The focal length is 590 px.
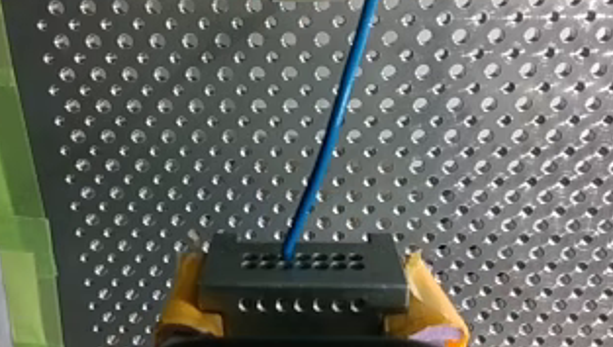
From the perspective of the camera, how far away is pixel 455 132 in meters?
0.371

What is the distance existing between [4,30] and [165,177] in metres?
0.131

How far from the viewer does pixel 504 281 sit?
1.330 feet

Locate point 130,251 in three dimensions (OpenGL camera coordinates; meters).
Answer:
(-0.124, -0.055, -0.412)

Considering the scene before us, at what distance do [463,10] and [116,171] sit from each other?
9.43 inches

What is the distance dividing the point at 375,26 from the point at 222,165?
130mm

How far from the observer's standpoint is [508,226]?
39.2 cm

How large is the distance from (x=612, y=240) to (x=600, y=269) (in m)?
0.022

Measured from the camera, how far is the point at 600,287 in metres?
0.400

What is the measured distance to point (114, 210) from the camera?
1.319 feet

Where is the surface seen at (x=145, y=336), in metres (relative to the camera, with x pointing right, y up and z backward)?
(-0.121, -0.122, -0.438)

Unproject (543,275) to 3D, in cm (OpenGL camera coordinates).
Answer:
(15.9, -6.9, -39.9)

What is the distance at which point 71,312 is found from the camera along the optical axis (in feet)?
1.426

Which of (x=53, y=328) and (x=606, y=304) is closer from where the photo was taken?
(x=606, y=304)

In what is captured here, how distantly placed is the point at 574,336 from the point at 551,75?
7.38 inches

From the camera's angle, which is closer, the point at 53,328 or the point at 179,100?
the point at 179,100

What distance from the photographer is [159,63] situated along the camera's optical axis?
0.364 metres

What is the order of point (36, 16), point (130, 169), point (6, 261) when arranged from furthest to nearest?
point (6, 261), point (130, 169), point (36, 16)

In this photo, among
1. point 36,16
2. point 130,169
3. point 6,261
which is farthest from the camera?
point 6,261

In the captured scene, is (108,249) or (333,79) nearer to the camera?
(333,79)

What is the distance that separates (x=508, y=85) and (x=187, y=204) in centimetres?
21.9

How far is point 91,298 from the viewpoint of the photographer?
16.89 inches

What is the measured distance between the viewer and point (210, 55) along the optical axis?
0.364 metres
